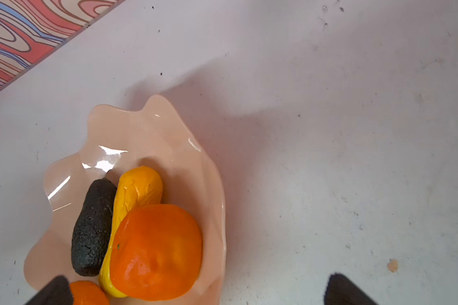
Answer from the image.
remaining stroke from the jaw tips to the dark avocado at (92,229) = 14.3 cm.
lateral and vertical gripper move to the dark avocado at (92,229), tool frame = Left: 9.9 cm, down: 11.4 cm.
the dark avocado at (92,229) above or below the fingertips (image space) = Above.
